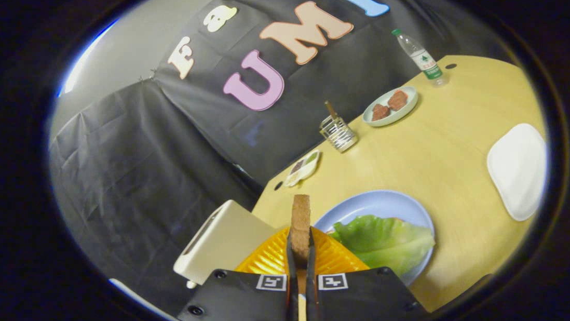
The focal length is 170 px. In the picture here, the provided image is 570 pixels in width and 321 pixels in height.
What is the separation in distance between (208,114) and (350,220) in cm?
110.4

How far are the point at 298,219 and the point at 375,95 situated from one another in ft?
2.714

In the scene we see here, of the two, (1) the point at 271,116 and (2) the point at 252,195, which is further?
(2) the point at 252,195

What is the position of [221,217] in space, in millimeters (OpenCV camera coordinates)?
(-119, 119, 282)

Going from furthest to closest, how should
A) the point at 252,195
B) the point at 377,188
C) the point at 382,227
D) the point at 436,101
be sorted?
the point at 252,195, the point at 436,101, the point at 377,188, the point at 382,227

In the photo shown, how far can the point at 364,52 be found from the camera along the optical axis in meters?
0.585

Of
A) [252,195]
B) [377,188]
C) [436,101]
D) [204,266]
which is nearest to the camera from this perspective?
[204,266]

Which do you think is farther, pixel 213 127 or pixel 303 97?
pixel 213 127

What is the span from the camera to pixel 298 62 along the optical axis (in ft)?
2.355

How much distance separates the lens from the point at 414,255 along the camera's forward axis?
110 mm

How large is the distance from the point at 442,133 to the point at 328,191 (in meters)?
0.314

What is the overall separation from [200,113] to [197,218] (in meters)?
0.782

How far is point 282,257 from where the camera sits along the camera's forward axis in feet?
0.306

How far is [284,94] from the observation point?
33.11 inches

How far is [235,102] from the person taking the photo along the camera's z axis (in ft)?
3.132

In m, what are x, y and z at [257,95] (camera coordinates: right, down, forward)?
(-0.164, -0.417, 0.894)

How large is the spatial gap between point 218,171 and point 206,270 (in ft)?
2.877

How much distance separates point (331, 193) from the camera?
38.8 cm

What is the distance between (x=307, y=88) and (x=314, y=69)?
0.403ft

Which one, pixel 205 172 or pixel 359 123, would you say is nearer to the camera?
pixel 359 123

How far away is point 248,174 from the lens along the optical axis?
114.9cm

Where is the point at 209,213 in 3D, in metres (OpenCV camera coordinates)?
(-0.418, 0.324, 0.825)

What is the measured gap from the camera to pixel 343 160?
1.565 ft
